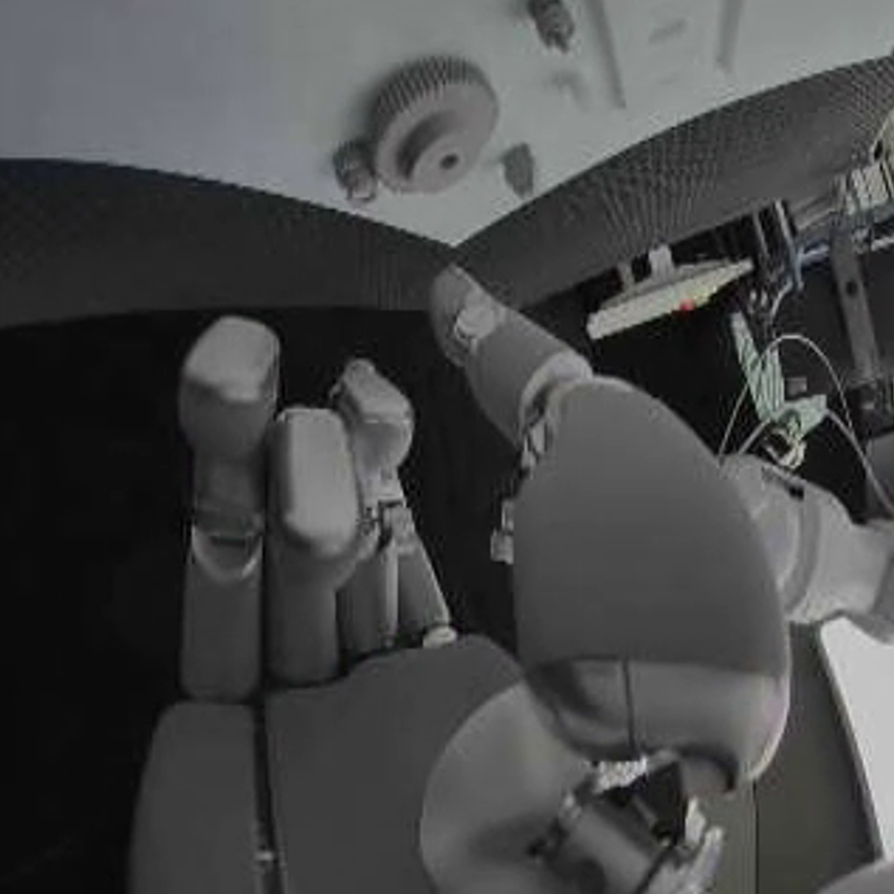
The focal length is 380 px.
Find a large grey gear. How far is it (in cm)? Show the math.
Pixel: (438, 114)
Edges: (378, 175), (480, 73)
Apparent span = √((480 - 378)² + (175 - 73)²) = 144 px
True span ≈ 5.6 cm
Distance from the camera = focal length × true span / apparent span = 380 × 5.6 / 144 = 14.8 cm
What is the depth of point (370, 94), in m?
0.132
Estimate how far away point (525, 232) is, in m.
0.357
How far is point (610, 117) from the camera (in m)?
0.192
